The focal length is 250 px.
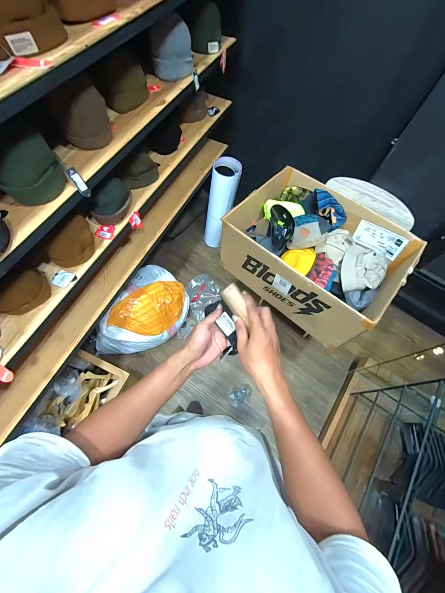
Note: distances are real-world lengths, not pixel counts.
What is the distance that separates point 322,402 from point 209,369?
0.691 metres

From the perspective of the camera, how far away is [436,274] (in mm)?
1394

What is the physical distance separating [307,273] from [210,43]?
0.961 m

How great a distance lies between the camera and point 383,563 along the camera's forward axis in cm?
30.4

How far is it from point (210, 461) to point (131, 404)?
0.174m

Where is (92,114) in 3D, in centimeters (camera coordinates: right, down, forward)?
(-34.1, -47.7, 65.1)

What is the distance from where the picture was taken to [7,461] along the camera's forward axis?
1.001ft

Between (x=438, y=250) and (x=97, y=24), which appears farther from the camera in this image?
(x=438, y=250)

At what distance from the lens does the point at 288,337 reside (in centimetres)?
159.5

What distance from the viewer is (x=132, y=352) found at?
1402 millimetres

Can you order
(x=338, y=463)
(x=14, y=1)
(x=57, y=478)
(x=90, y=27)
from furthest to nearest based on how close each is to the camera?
(x=338, y=463) > (x=90, y=27) > (x=14, y=1) > (x=57, y=478)

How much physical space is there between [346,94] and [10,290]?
1.510 meters

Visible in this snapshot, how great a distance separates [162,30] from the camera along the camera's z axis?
0.793m

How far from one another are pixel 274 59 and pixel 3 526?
1.679m

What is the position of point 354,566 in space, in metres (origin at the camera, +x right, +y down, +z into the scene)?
(0.150, 0.307, 0.283)

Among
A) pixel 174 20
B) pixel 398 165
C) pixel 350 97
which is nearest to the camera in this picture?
pixel 174 20

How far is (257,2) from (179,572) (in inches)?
64.59

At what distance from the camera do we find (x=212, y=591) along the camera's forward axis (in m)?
0.200

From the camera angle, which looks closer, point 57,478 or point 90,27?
point 57,478

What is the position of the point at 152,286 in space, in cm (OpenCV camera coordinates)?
(-37.8, -5.3, 134.0)

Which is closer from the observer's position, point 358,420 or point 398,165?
point 398,165

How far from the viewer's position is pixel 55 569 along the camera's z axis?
0.189 metres

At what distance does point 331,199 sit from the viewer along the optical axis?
1108mm
